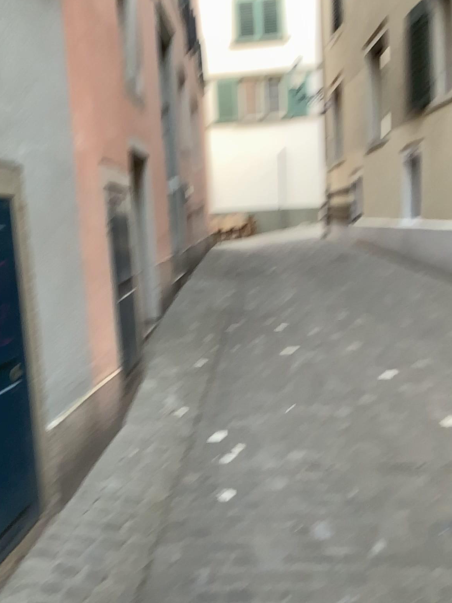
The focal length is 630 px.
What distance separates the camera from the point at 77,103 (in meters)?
3.00

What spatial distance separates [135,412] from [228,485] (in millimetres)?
1053

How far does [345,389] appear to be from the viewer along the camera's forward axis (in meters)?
4.07

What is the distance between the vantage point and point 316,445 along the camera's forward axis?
3282 mm

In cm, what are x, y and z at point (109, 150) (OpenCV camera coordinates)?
(-69, -90, 375)

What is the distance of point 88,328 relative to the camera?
122 inches

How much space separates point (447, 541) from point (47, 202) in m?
2.11

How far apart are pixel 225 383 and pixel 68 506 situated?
1852 mm

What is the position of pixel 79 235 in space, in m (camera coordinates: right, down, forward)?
(-0.70, -0.32, 3.03)

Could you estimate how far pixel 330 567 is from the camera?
7.39ft

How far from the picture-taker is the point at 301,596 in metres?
2.11

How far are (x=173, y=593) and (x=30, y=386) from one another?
94cm

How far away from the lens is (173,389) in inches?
167

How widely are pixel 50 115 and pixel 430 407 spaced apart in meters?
2.60

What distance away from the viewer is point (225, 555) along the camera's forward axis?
2.37 meters

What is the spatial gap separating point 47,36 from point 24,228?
0.91 m

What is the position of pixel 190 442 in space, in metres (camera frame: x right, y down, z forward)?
(-0.19, 0.77, 3.41)

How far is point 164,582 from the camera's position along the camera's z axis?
7.32 ft
